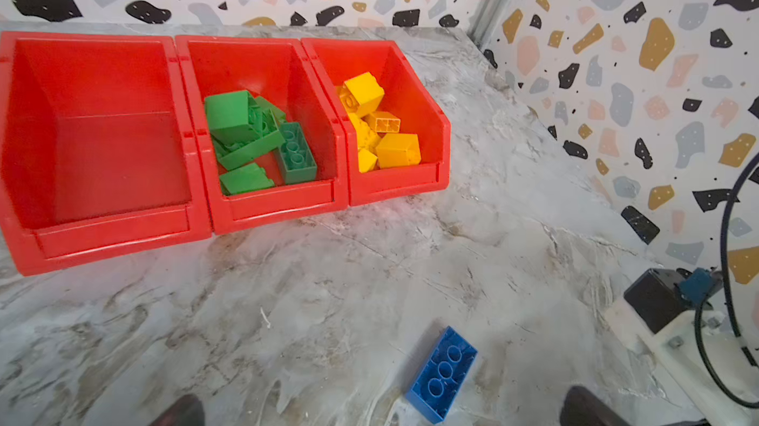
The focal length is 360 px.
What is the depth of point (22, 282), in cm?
26.3
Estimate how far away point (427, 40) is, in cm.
63.3
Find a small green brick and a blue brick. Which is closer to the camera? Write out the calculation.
Small green brick: pixel (296, 163), depth ≈ 36.3 cm
Blue brick: pixel (436, 385), depth ≈ 28.9 cm
Compare the depths: 28.9 < 36.3
Closer to the camera: blue brick
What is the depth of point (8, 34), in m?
0.284
